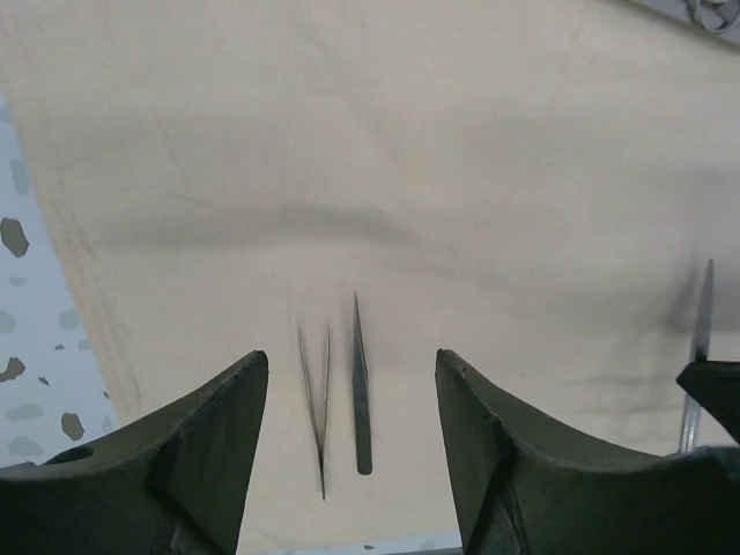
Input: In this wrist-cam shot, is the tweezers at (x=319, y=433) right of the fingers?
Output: no
